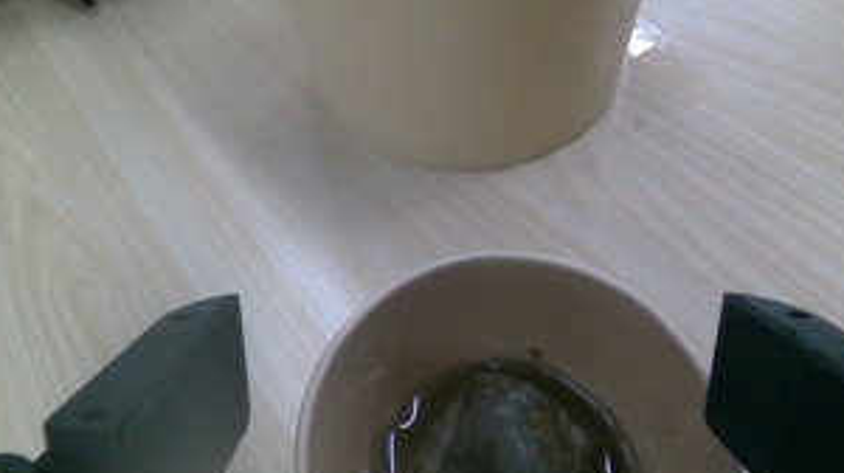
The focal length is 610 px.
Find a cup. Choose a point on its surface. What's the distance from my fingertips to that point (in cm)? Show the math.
Where the fingertips would meet: pixel (471, 336), depth ~ 11.2 cm
Cup: pixel (468, 43), depth ~ 19.2 cm
Forward = object depth - fingertip depth = 19.2 - 11.2 = 8.0 cm
Right of the fingertips ~ 0.5 cm
Down from the fingertips ~ -8.6 cm
Total distance = sqrt(forward**2 + right**2 + down**2) = sqrt(8.0**2 + 0.5**2 + (-8.6)**2) = 11.8 cm
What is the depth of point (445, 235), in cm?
22.8
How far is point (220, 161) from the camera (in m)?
0.26
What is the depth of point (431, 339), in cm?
13.9
